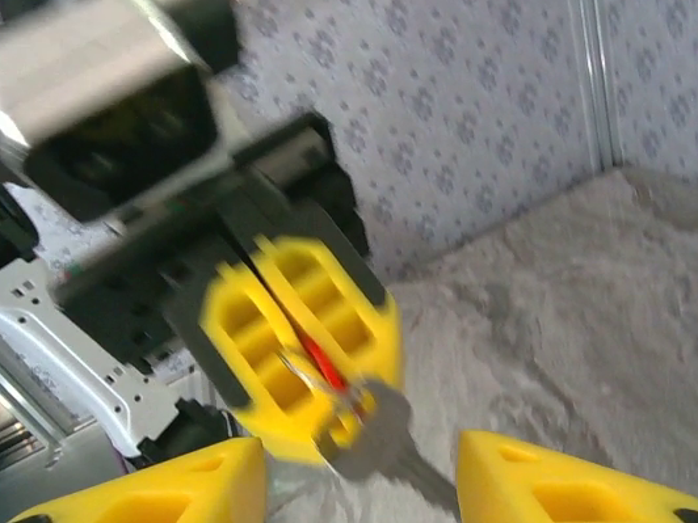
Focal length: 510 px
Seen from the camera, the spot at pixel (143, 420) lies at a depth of 46 cm.
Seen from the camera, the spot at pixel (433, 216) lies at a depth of 86 cm.
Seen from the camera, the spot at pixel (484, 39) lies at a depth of 77 cm.
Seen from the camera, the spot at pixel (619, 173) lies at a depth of 84 cm.
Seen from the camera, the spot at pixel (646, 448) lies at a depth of 44 cm.
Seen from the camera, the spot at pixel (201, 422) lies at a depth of 49 cm.
